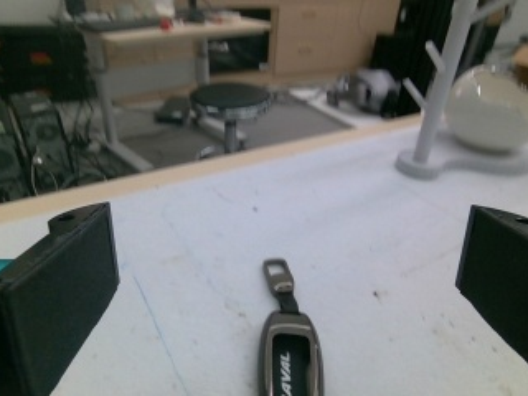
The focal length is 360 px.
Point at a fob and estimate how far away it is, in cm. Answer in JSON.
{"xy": [291, 367], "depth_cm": 23.1}
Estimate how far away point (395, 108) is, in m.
2.400
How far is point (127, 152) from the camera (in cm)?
177.6
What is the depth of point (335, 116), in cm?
249.5
